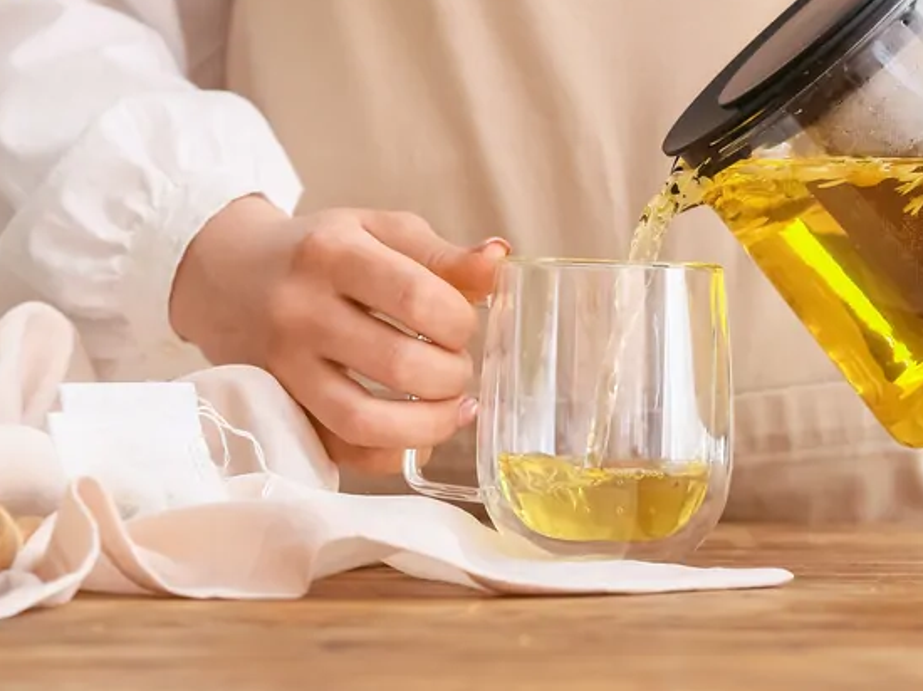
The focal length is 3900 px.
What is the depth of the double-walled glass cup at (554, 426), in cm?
121.3
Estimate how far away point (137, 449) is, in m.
1.24
